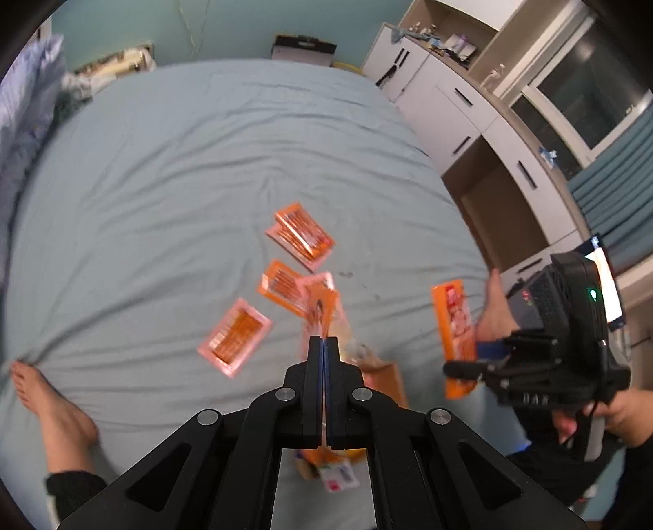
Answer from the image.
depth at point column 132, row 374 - 26.2 centimeters
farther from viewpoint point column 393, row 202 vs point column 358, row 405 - point column 393, row 202
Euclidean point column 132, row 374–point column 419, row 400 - 47.2 centimeters
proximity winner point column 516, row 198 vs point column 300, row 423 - point column 300, row 423
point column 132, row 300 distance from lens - 29.8 centimeters
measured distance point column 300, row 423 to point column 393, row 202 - 56.4 centimeters
